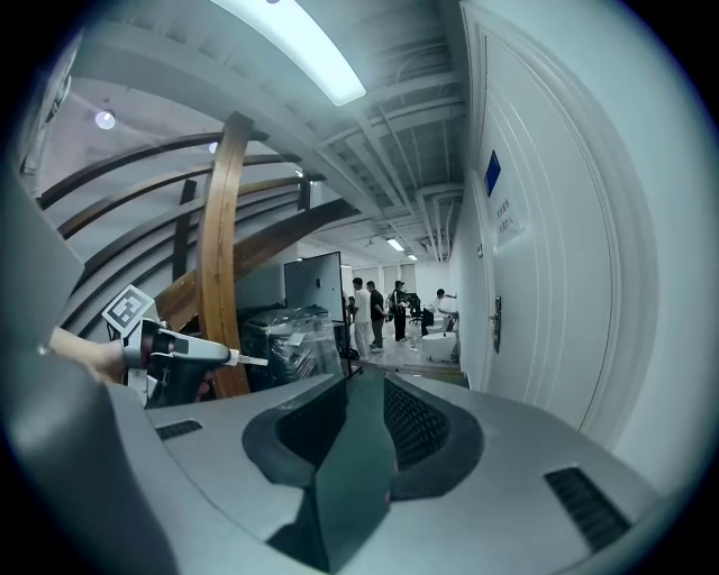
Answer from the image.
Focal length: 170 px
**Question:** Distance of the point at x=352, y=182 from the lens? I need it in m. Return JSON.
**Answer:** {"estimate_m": 1.628}

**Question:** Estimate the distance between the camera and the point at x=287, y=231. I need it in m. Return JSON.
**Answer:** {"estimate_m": 1.161}

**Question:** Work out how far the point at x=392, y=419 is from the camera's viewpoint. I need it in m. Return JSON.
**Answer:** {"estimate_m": 0.092}

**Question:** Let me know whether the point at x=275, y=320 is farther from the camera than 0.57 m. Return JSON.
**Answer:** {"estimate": true}

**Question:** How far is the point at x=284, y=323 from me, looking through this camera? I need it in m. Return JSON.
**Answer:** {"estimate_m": 1.159}

